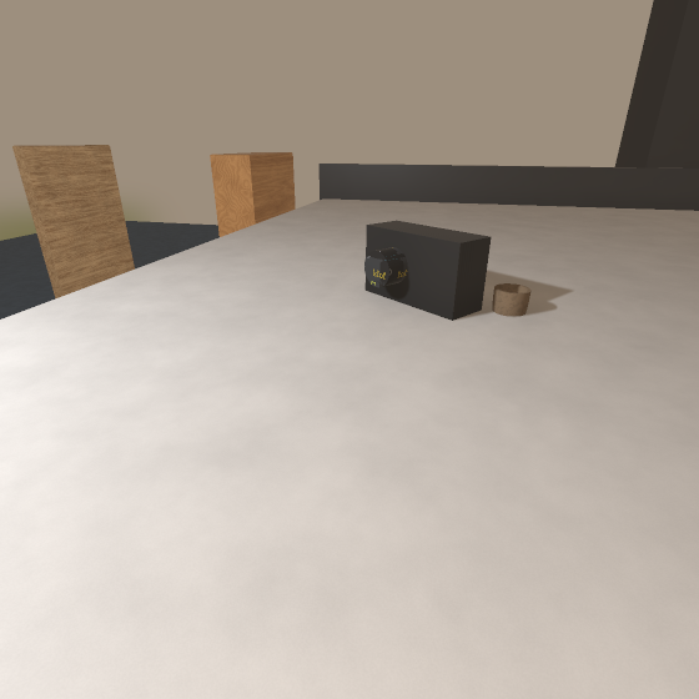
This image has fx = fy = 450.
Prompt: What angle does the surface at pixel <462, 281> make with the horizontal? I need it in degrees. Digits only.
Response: 90

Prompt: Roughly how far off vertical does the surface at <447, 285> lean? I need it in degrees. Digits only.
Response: 0

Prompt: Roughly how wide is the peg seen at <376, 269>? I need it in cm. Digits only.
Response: 4.0

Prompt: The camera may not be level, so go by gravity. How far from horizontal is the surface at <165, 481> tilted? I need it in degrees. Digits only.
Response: 0

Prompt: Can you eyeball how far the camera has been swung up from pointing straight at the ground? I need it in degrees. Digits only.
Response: 65

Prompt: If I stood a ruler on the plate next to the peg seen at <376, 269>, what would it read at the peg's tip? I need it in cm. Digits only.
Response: 2.9

